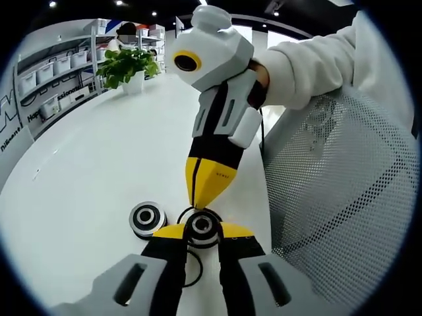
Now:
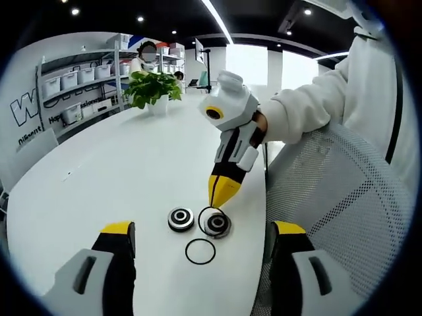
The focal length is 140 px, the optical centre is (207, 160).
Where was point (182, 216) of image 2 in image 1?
[148, 217]
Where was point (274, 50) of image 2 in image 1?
[259, 30]
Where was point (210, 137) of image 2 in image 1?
[188, 111]
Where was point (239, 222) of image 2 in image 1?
[232, 221]
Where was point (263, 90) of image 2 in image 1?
hidden
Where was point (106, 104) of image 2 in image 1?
[83, 92]
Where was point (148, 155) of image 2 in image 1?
[115, 136]
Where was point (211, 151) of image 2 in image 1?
[190, 125]
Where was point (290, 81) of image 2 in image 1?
hidden
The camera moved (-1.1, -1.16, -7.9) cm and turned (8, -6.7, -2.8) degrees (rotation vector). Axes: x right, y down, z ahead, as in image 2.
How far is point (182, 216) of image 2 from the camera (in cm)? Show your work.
Same point in image 1: (148, 217)
Lens distortion: too large to triangulate
Depth by eye ~ 20.8 cm
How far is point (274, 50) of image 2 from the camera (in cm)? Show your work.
Same point in image 1: (259, 30)
Lens distortion: too large to triangulate
Depth by eye ~ 366.1 cm
